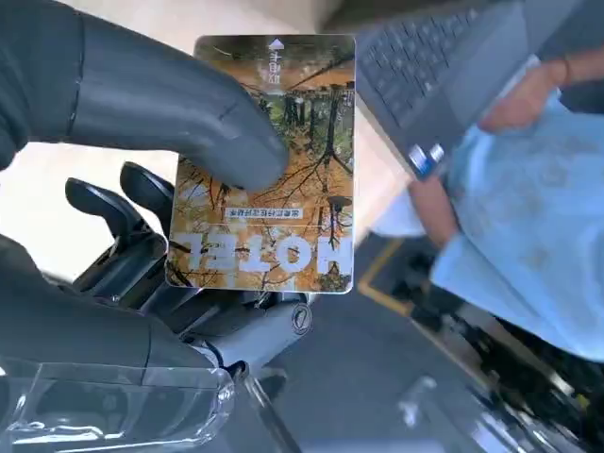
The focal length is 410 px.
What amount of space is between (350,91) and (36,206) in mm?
263

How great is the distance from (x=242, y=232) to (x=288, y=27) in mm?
262

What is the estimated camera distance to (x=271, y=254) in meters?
0.125

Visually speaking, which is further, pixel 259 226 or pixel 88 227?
pixel 88 227

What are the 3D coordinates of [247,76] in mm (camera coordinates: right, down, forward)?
(-18, -48, 131)

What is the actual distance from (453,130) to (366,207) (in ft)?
0.469

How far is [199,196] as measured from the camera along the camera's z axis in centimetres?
12.9

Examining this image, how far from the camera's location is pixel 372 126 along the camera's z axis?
0.437m

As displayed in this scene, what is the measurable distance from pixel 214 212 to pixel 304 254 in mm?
31

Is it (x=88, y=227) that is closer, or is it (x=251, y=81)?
(x=251, y=81)

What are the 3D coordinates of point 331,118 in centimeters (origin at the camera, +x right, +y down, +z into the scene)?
(0.9, -3.4, 12.9)

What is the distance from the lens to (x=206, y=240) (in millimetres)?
127

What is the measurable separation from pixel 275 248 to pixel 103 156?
0.752ft

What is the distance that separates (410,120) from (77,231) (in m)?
0.345

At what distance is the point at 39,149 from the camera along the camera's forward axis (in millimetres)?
269

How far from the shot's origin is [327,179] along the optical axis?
12.7 cm

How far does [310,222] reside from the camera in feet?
0.412

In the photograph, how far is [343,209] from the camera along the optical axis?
0.126m

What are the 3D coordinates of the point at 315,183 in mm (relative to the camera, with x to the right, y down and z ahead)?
(4, -13, 127)

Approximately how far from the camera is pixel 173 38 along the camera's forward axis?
28.6 centimetres

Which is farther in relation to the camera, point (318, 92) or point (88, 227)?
point (88, 227)
